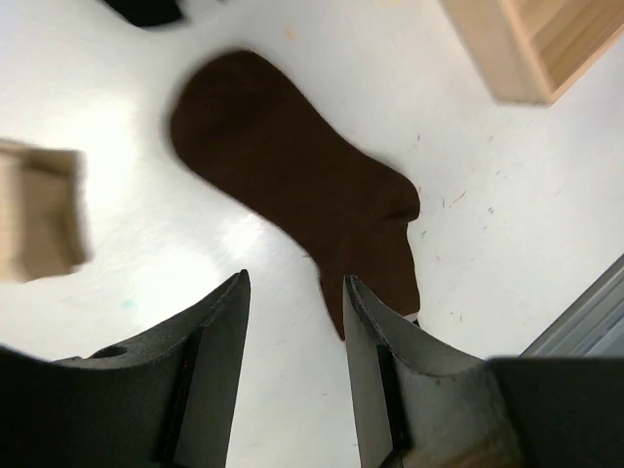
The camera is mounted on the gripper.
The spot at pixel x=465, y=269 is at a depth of 34.8 cm.
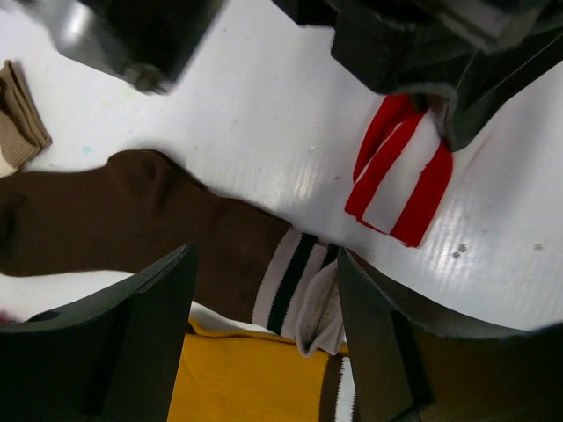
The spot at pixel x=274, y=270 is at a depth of 22.2 cm.
